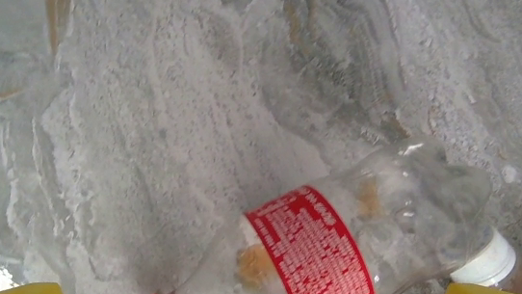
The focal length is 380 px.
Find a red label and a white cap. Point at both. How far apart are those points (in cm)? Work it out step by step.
Red label: at (314, 253), depth ≈ 13.8 cm
White cap: at (491, 265), depth ≈ 16.8 cm
Gap across the image ≈ 8.7 cm
Depth gap = 16.8 - 13.8 = 3.0 cm
Total distance = √(gap across the image² + depth gap²) = √(8.7² + 3.0²) = 9.2 cm
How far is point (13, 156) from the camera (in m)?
0.167
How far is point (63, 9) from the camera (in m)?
0.169
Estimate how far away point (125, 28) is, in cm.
17.5
